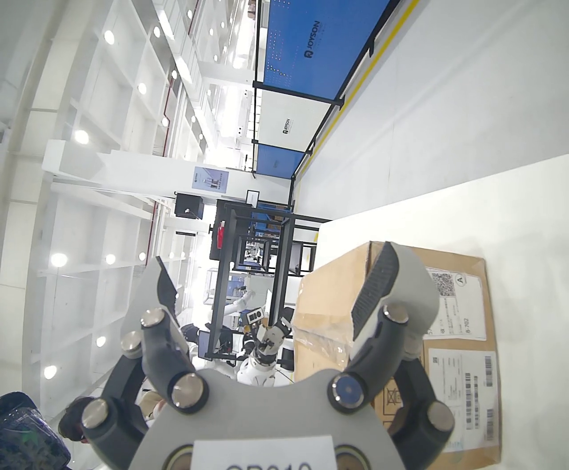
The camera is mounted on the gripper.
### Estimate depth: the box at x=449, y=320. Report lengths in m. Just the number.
0.230

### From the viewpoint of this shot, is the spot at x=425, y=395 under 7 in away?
Yes.

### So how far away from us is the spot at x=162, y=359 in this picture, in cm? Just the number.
6.5

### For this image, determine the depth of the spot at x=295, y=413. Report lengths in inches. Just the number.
2.0

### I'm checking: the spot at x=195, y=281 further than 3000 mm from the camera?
Yes.

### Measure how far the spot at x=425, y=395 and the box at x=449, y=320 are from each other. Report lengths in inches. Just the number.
8.3

